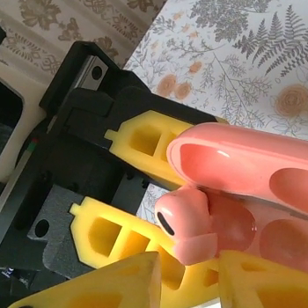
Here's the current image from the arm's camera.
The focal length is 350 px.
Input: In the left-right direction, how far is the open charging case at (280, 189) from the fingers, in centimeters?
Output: Right 2.5 cm.
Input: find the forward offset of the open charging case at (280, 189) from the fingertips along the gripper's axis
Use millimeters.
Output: 9 mm.
